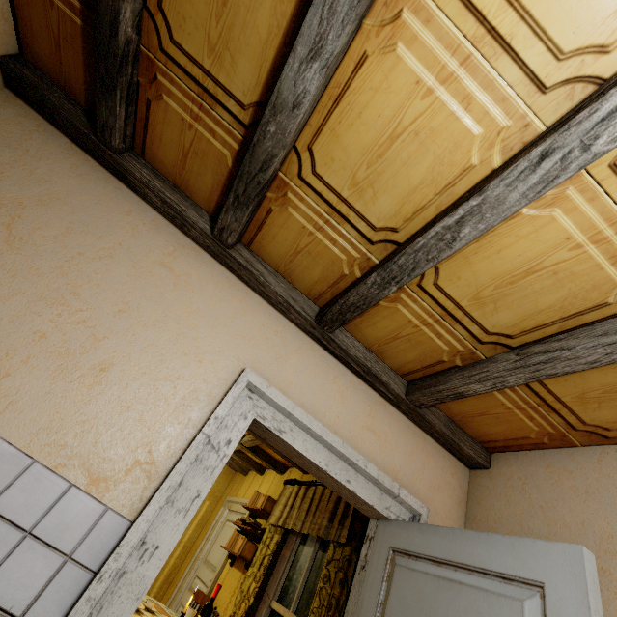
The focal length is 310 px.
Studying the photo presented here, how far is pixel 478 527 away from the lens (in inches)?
82.7

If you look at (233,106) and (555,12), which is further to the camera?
(233,106)

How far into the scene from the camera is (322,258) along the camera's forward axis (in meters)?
1.83

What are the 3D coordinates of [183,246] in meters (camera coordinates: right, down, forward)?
(-0.81, -0.40, 2.00)

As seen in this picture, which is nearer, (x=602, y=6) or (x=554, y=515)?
(x=602, y=6)

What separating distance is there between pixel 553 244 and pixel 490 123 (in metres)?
0.56

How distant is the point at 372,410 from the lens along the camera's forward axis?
2.20 m

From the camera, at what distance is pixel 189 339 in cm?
176

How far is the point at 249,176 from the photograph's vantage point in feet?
5.04

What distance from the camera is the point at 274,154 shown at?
1400 mm

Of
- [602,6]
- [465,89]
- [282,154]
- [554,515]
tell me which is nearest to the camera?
[602,6]

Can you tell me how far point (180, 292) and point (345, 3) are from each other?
1.52m

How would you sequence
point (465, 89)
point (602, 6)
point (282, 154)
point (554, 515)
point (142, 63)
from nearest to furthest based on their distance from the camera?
1. point (602, 6)
2. point (465, 89)
3. point (282, 154)
4. point (142, 63)
5. point (554, 515)

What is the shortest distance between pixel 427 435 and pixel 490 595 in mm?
1132

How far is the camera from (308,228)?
68.2 inches

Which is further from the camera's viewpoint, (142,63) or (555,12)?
(142,63)

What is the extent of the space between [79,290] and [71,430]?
0.69 metres

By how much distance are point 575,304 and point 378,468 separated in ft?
4.60

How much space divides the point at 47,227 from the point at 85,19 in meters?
1.02

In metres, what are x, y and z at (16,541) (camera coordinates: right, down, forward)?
(-1.07, 0.85, 1.13)

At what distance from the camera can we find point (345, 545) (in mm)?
2692

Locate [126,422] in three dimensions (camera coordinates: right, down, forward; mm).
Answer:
(-857, 533, 1450)

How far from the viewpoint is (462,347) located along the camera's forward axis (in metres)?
1.82
